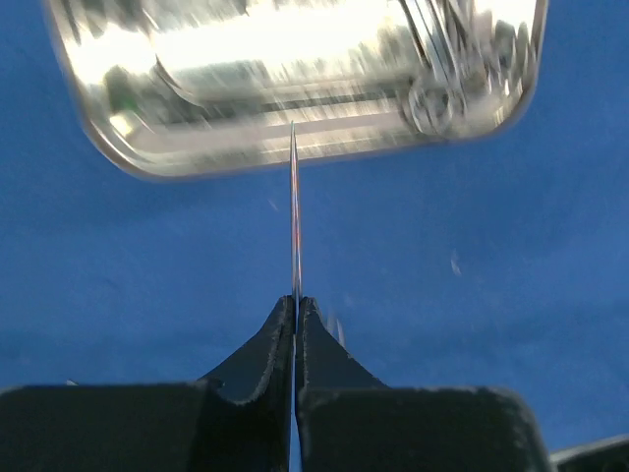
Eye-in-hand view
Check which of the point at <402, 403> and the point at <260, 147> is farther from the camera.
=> The point at <260, 147>.
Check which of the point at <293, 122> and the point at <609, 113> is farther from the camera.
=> The point at <609, 113>.
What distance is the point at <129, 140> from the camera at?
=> 19.6 cm.
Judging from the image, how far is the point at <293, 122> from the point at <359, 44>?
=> 5.3 cm.
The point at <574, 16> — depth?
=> 22.1 cm.
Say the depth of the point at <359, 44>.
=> 20.2 cm.
